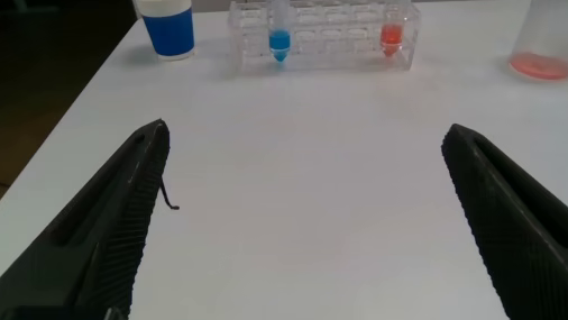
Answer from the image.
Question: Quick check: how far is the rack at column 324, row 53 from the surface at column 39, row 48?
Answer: ~2654 millimetres

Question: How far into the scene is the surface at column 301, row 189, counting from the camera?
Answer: ~334 millimetres

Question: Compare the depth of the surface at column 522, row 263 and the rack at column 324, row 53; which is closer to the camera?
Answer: the surface at column 522, row 263

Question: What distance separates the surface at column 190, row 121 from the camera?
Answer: ~412 millimetres

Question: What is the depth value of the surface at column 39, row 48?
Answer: ~2391 millimetres

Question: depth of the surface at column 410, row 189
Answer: ~330 millimetres

